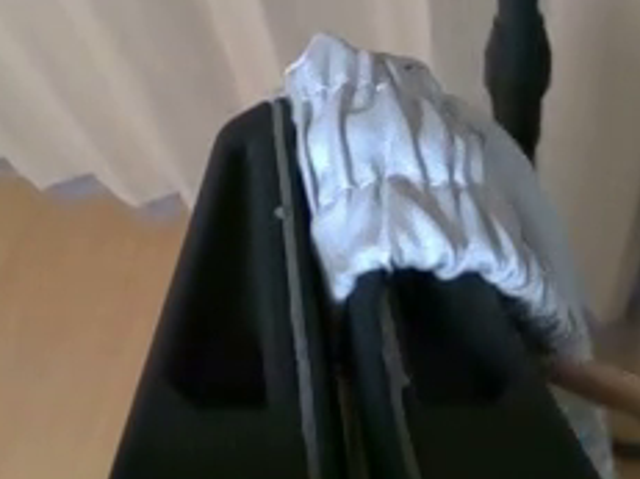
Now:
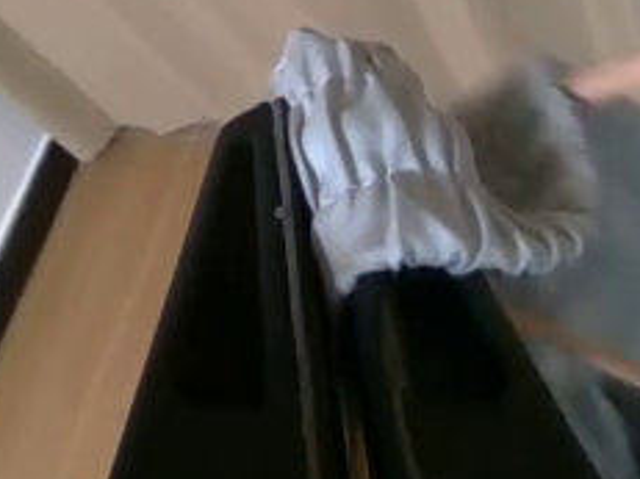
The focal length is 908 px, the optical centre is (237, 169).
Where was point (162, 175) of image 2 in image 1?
out of view
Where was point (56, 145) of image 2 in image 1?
out of view
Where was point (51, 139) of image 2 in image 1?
out of view
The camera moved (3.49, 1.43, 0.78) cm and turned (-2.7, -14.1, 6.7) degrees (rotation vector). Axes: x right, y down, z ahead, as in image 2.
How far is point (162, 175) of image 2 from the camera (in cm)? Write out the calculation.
Match in image 1: out of view, so can't triangulate
Estimated depth ≈ 172.9 cm
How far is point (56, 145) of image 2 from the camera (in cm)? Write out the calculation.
Match in image 1: out of view, so can't triangulate
Estimated depth ≈ 180.5 cm
